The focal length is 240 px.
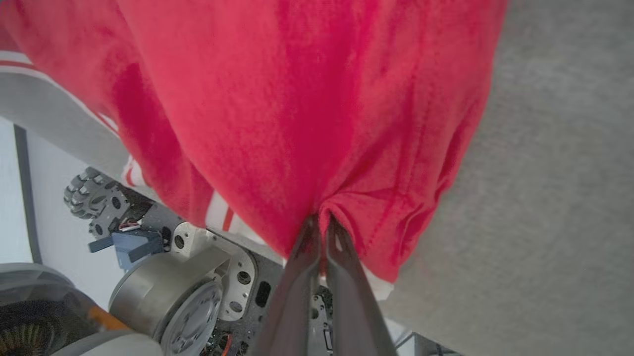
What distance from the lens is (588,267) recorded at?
0.298 ft

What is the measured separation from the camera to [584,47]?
74 mm

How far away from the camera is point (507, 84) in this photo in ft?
0.282

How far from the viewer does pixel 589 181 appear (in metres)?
0.084

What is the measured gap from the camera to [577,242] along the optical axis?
0.089 metres

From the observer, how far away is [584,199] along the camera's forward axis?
85 millimetres
